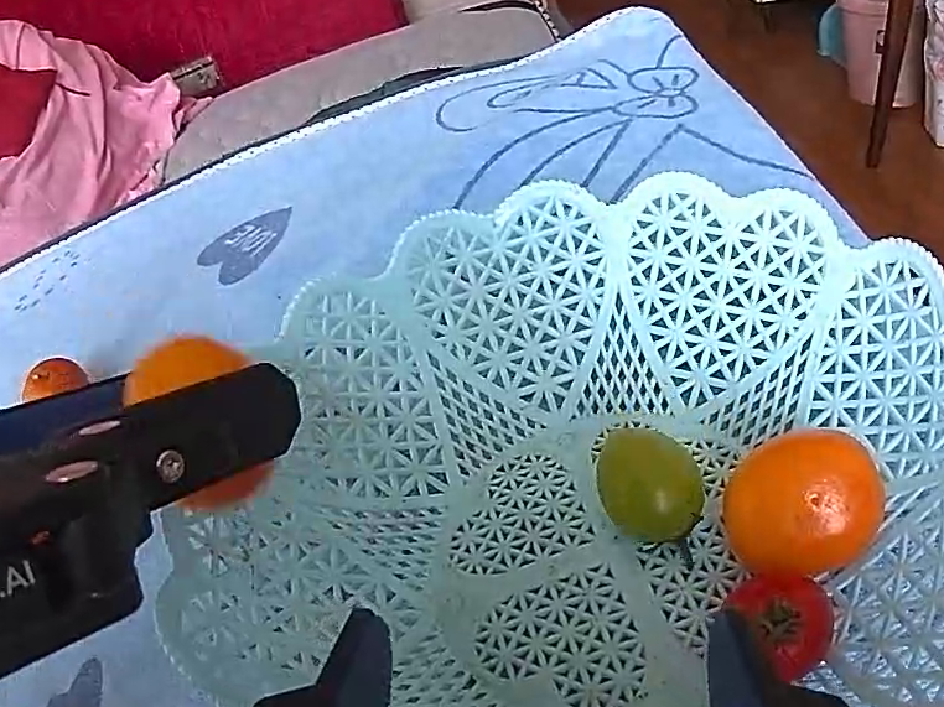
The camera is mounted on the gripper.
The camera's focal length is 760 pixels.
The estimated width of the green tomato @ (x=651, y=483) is 2.8 centimetres.
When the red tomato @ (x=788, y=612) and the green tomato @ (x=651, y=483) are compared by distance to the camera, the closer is the red tomato.
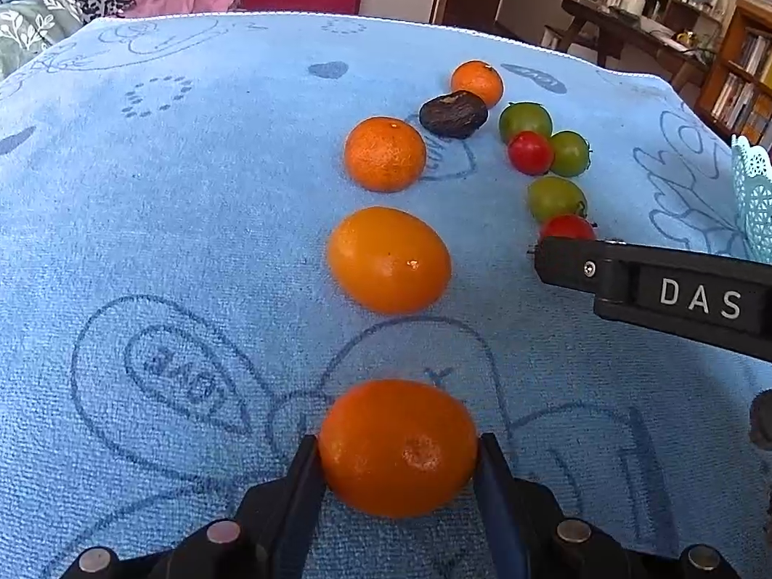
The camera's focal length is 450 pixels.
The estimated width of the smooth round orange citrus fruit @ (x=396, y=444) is 4.0 centimetres.
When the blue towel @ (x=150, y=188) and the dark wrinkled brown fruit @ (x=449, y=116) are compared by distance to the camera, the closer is the blue towel.
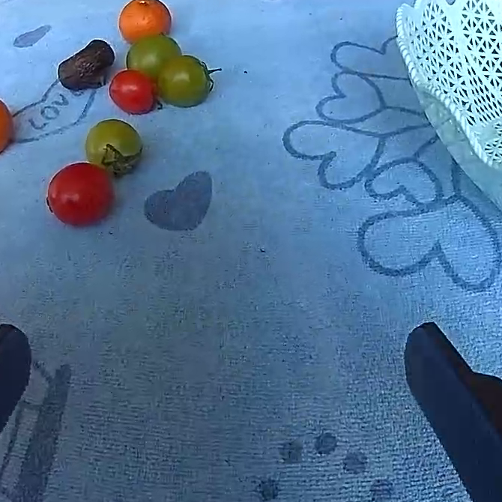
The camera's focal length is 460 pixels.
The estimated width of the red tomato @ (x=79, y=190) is 3.1 centimetres.
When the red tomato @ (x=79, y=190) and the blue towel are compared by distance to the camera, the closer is the blue towel.
